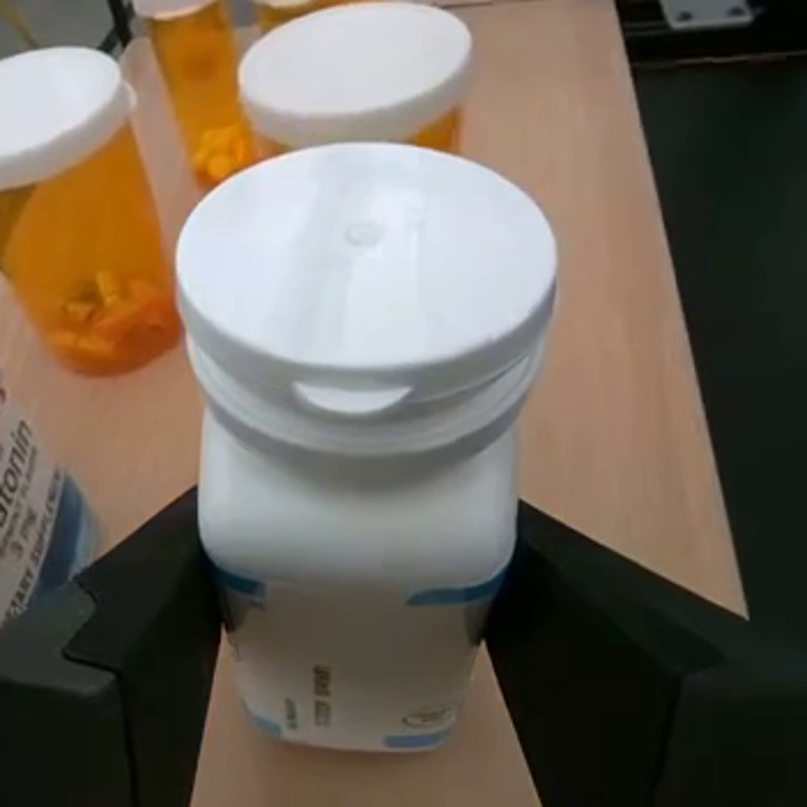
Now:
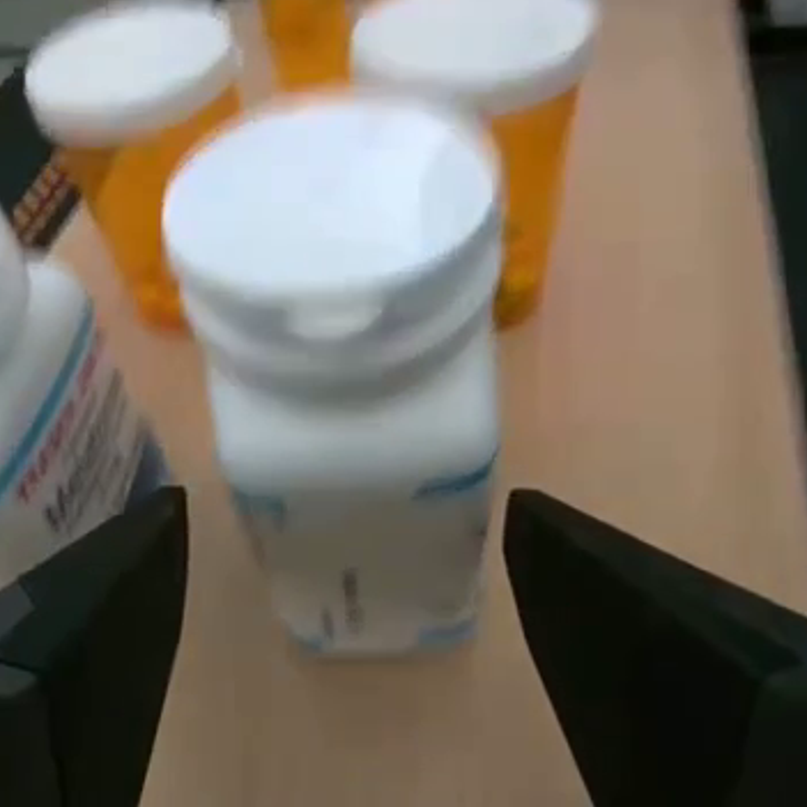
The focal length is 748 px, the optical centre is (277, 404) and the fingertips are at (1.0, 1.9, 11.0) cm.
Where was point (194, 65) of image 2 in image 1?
[87, 106]
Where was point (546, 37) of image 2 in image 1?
[429, 59]
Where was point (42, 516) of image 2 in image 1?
out of view
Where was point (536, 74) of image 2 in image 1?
[422, 96]
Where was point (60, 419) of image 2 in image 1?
out of view
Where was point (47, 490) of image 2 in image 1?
out of view
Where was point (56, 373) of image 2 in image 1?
out of view
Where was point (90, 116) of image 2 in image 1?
out of view
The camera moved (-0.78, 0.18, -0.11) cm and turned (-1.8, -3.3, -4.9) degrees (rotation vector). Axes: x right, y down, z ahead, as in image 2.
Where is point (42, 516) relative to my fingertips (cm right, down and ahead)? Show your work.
Same point in image 1: out of view, so can't triangulate
Depth by eye ≈ 11.2 cm
Right of the camera = (x - centre x) · depth / focal length = (42 - 277) · 11.2 / 748 = -3.5 cm
Down from the camera = (y - centre y) · depth / focal length = (516 - 404) · 11.2 / 748 = 1.7 cm
Offset = (right, down, depth) - fingertips = (-3.5, 1.7, 11.2) - (1.0, 1.9, 11.0) = (-4.5, -0.2, 0.2) cm
Between the fingers? maybe
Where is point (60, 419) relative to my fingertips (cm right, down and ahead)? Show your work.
Same point in image 1: out of view, so can't triangulate
Depth by eye ≈ 11.2 cm
Right of the camera = (x - centre x) · depth / focal length = (60 - 277) · 11.2 / 748 = -3.2 cm
Down from the camera = (y - centre y) · depth / focal length = (419 - 404) · 11.2 / 748 = 0.2 cm
Offset = (right, down, depth) - fingertips = (-3.2, 0.2, 11.2) - (1.0, 1.9, 11.0) = (-4.2, -1.7, 0.2) cm
Between the fingers? maybe
